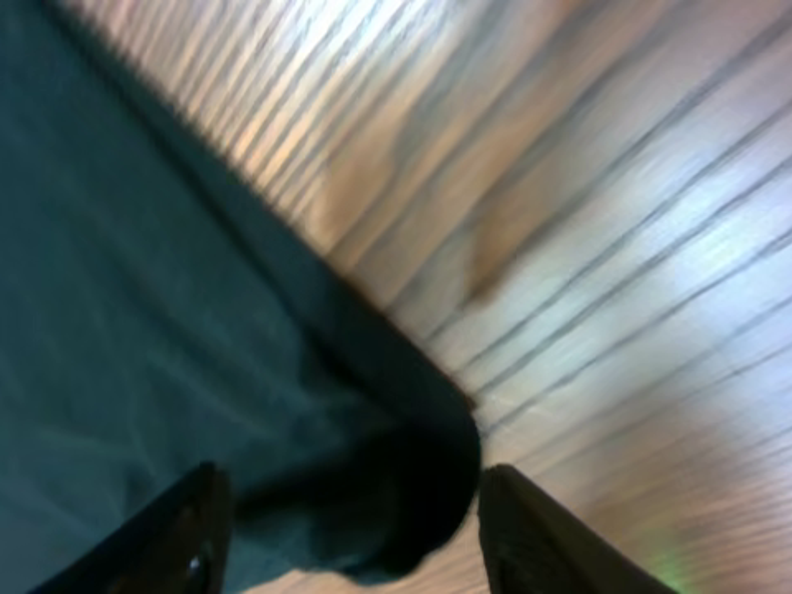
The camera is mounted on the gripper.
The grey garment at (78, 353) lies roughly 96 mm from the fingertips.
